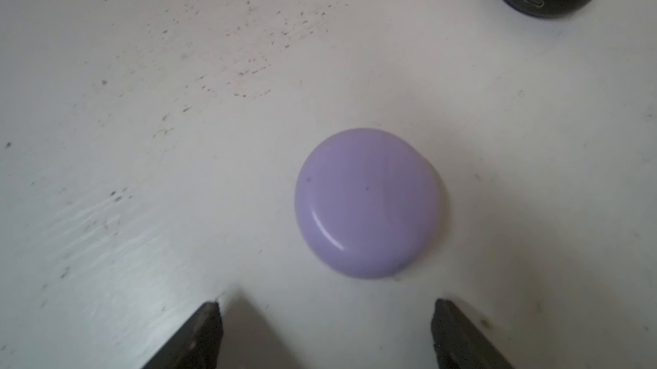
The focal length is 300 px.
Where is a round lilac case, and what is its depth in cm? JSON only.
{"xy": [367, 193], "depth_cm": 9.7}
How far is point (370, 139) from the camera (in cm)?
10.5
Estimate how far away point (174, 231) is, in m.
0.112
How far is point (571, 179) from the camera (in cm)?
11.9
